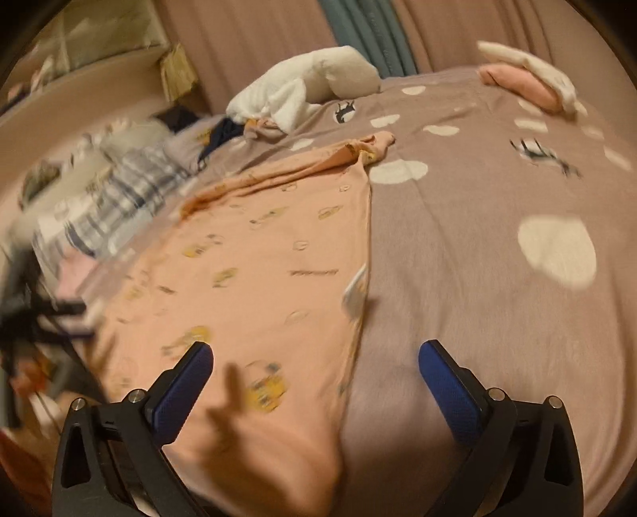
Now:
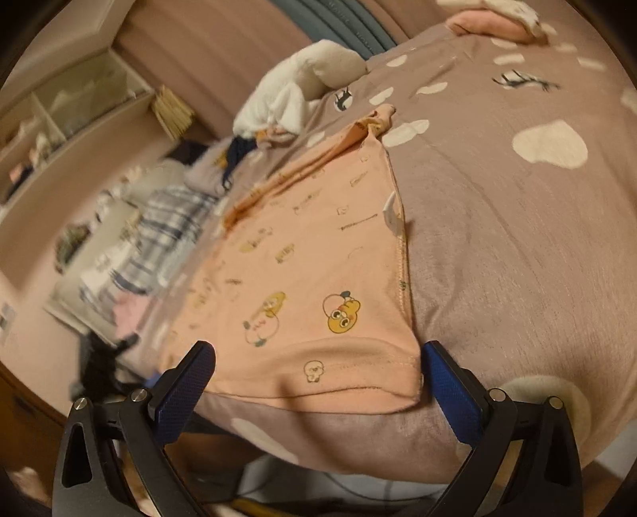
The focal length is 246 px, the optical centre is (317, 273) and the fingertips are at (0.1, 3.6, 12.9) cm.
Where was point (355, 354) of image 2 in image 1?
[268, 446]
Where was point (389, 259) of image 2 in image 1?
[333, 352]
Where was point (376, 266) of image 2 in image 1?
[317, 354]
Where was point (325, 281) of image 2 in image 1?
[257, 338]
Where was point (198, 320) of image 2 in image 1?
[126, 316]
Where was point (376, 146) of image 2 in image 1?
[361, 179]
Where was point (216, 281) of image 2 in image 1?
[153, 278]
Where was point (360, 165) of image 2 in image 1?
[337, 195]
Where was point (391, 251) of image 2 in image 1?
[339, 341]
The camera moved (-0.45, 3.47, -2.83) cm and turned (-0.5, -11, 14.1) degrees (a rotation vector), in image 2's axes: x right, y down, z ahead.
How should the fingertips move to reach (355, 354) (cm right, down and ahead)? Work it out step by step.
Match in image 1: (268, 446)
Lens distortion: too large to triangulate
Depth ≈ 11.5 cm
Right of the camera ≈ 1.8 cm
Down from the camera ≈ 4.0 cm
From the fingertips = (right, down, depth) - fingertips = (1.8, 4.0, 11.5) - (0.1, 3.6, 12.9) = (1.7, 0.4, -1.4) cm
Between the fingers? yes
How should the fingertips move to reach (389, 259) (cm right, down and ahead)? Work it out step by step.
Match in image 1: (333, 352)
Lens distortion: small
Corrected for the turn = (333, 352) rotated by (0.5, 11, -14.1) degrees = (401, 340)
Disparity in y = 340 - 259 = 81 px
Pixels from centre = 340 - 273 = 67 px
Depth = (focal length * move down - pixels from centre * move ahead) / disparity = (246 * 3.47 - 67 * (-2.83)) / 81 = (853.62 - (-189.61)) / 81 = 1043.23 / 81 = 12.9 cm
Right of the camera = (x - centre x) * depth / focal length = (389 - 317) * 12.9 / 246 = 3.8 cm
Down from the camera = (y - centre y) * depth / focal length = (259 - 273) * 12.9 / 246 = -0.7 cm
From the fingertips = (right, down, depth) - fingertips = (3.8, -0.7, 12.9) - (0.1, 3.6, 12.9) = (3.7, -4.3, 0.0) cm
Between the fingers? no
